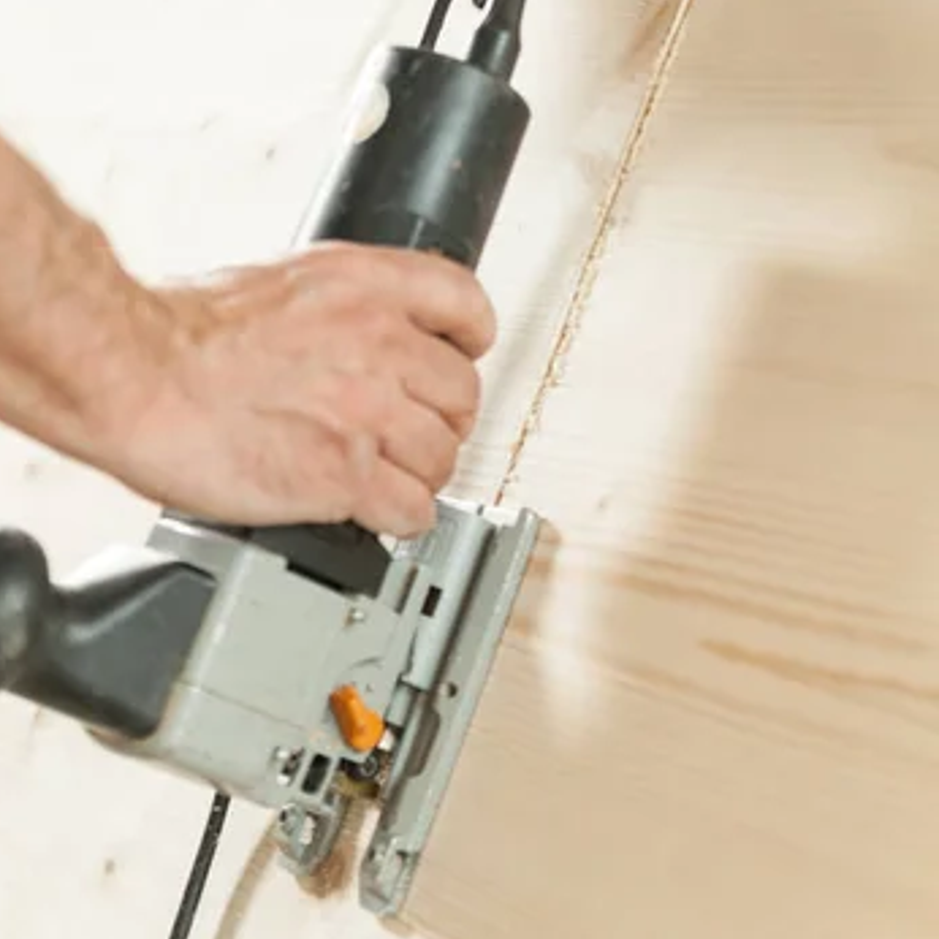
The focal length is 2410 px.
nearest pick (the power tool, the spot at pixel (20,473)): power tool
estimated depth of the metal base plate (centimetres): 96.0
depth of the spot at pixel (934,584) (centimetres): 84.2
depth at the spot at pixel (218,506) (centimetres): 91.7
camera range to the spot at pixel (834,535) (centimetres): 87.3
